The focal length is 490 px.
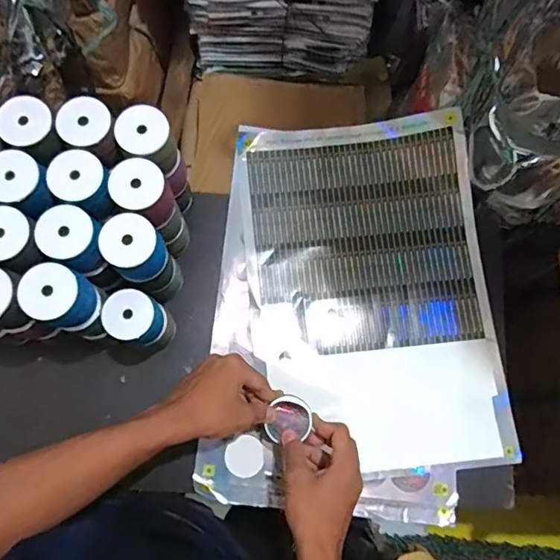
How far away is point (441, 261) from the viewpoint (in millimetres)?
679

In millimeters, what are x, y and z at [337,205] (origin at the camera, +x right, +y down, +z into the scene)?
(83, -106, 695)

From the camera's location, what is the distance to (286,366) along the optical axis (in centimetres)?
64.6

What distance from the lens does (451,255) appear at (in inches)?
26.86

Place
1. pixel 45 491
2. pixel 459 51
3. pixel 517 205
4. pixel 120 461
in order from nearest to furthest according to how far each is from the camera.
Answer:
pixel 45 491 < pixel 120 461 < pixel 517 205 < pixel 459 51

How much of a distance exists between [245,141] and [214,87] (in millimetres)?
420

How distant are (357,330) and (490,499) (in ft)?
0.876

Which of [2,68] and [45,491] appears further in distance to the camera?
[2,68]

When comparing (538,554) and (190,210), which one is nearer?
(190,210)

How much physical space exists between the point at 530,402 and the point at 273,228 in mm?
659

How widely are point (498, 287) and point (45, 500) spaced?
1.956 feet

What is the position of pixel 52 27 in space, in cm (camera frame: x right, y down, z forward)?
(-32.3, -35.9, 68.9)

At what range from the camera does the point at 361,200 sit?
0.696 m

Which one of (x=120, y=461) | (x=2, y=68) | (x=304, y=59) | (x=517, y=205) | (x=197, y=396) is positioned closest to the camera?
(x=120, y=461)

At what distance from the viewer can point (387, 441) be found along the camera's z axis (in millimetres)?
622

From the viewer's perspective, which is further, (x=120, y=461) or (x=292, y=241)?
(x=292, y=241)

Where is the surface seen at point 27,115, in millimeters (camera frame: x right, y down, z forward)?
(-261, -170, 500)

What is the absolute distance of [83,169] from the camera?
0.492m

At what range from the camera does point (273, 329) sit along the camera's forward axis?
65.4cm

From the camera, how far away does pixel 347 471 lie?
19.64 inches

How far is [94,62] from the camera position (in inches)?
40.49

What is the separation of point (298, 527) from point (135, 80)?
1.038 metres

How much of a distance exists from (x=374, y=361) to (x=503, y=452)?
19.4 cm
